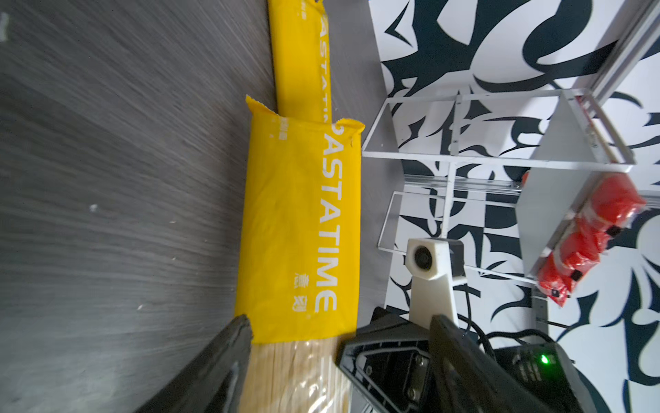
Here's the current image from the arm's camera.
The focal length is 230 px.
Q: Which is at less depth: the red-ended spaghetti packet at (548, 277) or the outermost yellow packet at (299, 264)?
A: the outermost yellow packet
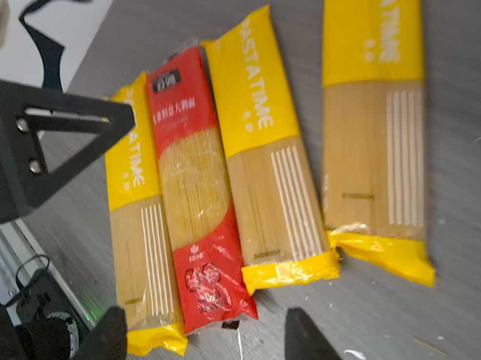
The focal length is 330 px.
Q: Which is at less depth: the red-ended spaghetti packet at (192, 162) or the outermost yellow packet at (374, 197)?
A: the outermost yellow packet
